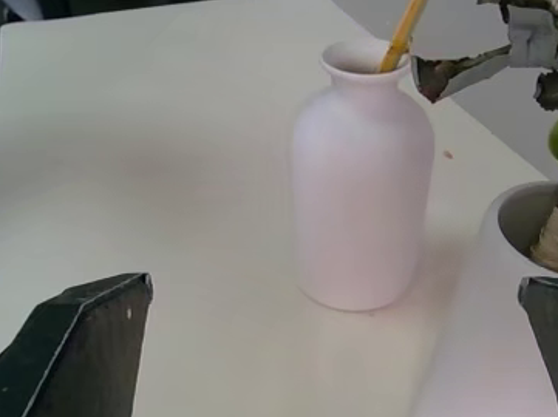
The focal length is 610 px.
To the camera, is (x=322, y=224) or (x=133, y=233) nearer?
(x=322, y=224)

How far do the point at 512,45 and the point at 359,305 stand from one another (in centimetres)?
19.8

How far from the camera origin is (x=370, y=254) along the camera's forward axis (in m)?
0.320

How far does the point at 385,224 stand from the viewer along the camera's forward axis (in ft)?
1.020

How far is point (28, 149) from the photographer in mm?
501

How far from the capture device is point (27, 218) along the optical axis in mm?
422

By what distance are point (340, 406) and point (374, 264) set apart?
76 millimetres

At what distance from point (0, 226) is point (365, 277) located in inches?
9.98

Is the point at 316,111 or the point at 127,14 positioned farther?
the point at 127,14

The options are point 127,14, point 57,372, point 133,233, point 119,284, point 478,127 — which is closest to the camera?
point 57,372

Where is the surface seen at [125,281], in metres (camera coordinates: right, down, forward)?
(-0.024, 0.011, 0.094)

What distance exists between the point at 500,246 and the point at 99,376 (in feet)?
0.462

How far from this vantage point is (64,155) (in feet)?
1.611

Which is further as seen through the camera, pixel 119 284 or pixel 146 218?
pixel 146 218

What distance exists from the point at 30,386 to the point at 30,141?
1.604 feet

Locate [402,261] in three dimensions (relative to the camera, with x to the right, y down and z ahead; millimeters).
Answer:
(68, 30, 333)

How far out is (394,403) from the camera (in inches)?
11.66

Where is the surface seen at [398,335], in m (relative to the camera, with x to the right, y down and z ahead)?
(0.066, 0.071, 0.332)

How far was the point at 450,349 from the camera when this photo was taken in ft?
0.703

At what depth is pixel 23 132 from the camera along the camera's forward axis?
523mm

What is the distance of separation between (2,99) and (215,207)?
27.8cm

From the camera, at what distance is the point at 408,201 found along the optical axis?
311mm

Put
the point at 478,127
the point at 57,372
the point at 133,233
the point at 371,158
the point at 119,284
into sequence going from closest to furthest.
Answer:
the point at 57,372, the point at 119,284, the point at 371,158, the point at 133,233, the point at 478,127
